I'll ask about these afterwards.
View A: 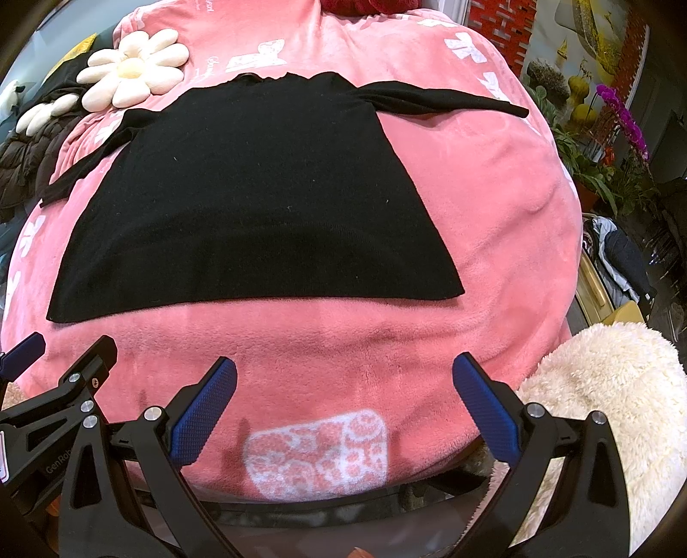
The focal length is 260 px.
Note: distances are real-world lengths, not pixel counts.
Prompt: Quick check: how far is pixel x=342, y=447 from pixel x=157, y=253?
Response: 0.189 m

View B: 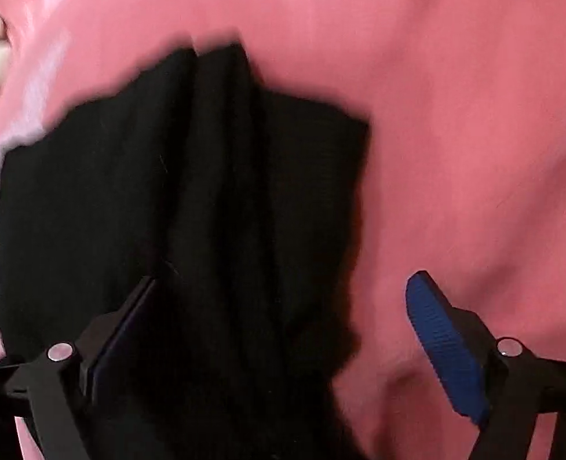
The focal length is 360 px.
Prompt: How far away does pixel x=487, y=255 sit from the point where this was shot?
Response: 0.111 m

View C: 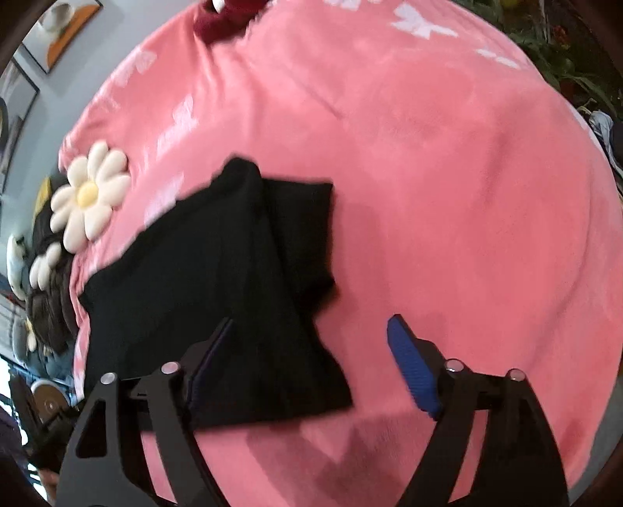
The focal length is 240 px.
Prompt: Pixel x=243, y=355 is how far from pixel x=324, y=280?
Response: 0.076 m

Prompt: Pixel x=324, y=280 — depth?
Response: 0.168 m

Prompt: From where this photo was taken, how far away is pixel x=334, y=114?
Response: 0.272 m

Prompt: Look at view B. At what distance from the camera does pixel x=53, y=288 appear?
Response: 0.160 m

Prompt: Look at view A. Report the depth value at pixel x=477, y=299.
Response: 0.183 m

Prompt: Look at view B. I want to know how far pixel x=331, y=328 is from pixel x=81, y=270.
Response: 0.117 m

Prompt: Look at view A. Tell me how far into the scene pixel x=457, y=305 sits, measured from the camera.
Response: 0.178 m

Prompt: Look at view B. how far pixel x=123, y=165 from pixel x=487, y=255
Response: 0.152 m

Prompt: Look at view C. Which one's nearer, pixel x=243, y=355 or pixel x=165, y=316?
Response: pixel x=243, y=355

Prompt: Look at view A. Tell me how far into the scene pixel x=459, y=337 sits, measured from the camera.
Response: 0.167 m

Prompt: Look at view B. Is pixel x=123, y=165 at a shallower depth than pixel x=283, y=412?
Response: no

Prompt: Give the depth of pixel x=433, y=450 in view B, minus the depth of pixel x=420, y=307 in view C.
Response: -0.029 m

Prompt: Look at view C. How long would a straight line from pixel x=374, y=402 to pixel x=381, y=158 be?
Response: 0.201 m

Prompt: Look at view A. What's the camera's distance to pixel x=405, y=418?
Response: 0.139 m

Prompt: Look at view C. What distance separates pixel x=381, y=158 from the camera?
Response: 0.207 m

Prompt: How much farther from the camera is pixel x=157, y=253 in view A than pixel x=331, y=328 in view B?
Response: 0.033 m

